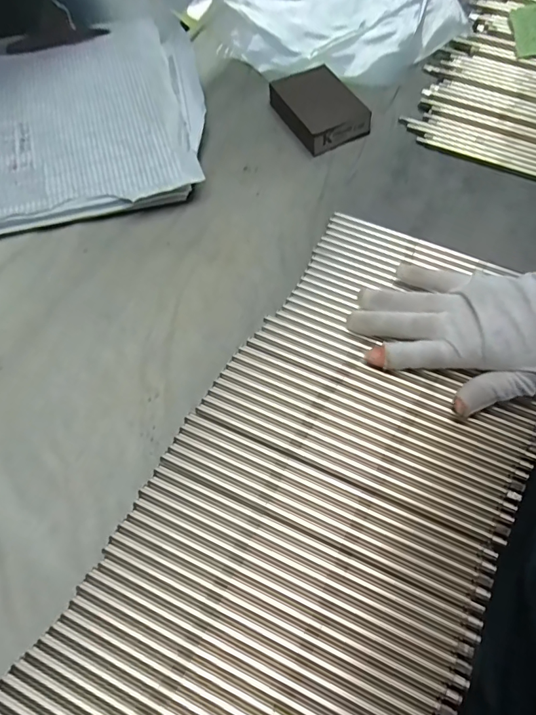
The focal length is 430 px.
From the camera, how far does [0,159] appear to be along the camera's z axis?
46.4 centimetres

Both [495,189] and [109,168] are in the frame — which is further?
[109,168]

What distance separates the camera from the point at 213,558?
0.273m

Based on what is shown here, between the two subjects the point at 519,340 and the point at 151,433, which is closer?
the point at 519,340

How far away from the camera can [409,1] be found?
1.955 feet

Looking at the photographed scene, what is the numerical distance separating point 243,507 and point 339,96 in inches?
16.43

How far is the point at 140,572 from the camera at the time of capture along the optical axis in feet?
0.905

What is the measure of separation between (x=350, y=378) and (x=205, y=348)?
11.7cm

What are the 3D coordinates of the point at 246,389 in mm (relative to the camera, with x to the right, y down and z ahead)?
(-13, 26, 324)

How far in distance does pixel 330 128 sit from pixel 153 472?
1.174 feet

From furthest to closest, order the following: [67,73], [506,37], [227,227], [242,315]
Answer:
[67,73], [506,37], [227,227], [242,315]

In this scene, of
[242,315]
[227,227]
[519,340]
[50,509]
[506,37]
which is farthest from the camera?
[506,37]

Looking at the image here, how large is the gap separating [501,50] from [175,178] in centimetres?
39.3

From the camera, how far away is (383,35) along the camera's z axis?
21.44 inches

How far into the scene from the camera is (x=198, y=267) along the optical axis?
1.276 feet

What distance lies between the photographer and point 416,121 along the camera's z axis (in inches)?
17.94

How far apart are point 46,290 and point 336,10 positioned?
52.0 centimetres

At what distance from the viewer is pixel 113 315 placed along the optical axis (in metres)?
0.375

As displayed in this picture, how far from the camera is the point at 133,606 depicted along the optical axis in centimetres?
26.7

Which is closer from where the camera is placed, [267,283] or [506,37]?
[267,283]

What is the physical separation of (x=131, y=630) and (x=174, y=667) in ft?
0.110

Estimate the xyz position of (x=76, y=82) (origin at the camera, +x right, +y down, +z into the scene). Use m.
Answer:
(-0.203, -0.299, 0.521)

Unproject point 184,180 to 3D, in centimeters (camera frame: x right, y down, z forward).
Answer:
(-7.1, -15.8, 41.1)
